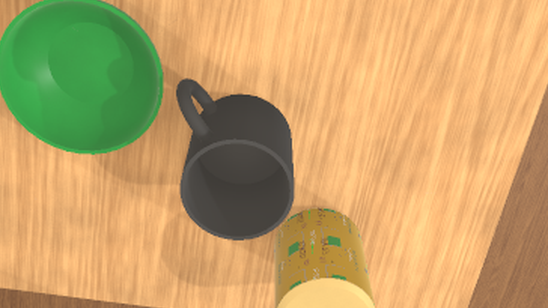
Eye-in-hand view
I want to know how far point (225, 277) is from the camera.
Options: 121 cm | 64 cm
64 cm
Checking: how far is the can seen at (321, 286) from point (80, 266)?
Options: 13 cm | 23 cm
23 cm
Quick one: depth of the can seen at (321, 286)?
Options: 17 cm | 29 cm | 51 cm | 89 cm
51 cm
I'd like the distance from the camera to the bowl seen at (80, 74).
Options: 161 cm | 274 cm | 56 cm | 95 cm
56 cm
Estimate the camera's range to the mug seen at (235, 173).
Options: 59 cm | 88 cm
59 cm
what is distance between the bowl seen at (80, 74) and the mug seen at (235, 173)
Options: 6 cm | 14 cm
14 cm
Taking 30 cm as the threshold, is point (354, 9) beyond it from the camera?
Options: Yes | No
Yes
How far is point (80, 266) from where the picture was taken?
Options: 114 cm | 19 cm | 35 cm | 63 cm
63 cm
